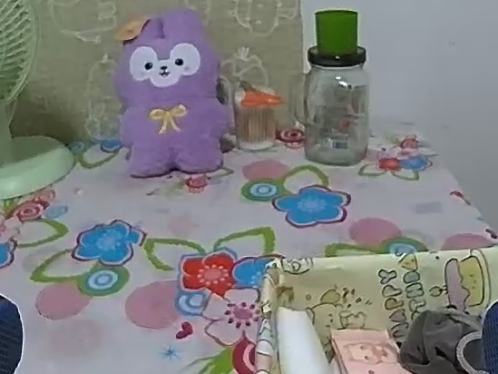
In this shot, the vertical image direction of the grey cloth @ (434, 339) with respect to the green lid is down.
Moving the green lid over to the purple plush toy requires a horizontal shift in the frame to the left.
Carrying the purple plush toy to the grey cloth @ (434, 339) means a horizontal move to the right in the frame.
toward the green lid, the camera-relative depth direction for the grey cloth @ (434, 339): farther
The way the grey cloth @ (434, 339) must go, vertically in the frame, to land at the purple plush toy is up.
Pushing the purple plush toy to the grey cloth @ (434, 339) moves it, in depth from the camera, closer
